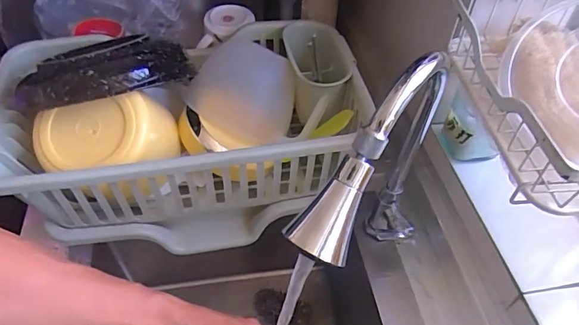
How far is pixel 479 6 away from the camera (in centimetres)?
47.2

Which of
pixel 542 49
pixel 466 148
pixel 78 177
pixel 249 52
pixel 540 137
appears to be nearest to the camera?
pixel 540 137

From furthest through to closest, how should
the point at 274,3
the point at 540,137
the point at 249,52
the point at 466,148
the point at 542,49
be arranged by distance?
1. the point at 274,3
2. the point at 249,52
3. the point at 466,148
4. the point at 542,49
5. the point at 540,137

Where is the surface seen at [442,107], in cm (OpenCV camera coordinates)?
(20.0, -7.2, 58.0)

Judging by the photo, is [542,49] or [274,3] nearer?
[542,49]

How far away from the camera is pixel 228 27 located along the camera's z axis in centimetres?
67.9

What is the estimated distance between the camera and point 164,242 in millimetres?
576

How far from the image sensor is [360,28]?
85.6 centimetres

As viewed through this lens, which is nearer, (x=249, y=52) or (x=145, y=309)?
(x=145, y=309)

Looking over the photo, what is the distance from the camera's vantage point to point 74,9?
71.3cm

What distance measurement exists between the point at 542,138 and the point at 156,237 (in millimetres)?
444

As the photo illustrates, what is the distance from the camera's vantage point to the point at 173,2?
0.666 m

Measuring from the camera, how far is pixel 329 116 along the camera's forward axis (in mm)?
611

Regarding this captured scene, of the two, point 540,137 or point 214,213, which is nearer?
point 540,137

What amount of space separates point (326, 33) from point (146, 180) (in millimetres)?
324

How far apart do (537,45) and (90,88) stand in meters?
0.421

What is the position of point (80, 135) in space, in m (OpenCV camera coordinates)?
(-0.232, -0.030, 0.494)

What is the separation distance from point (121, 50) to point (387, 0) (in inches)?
19.10

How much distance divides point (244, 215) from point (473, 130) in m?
0.309

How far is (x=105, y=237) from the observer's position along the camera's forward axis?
0.548 metres

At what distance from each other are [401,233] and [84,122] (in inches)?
15.30

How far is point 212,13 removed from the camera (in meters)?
0.687

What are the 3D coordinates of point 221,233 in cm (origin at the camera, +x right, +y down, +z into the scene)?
(-9.1, 9.5, 59.6)
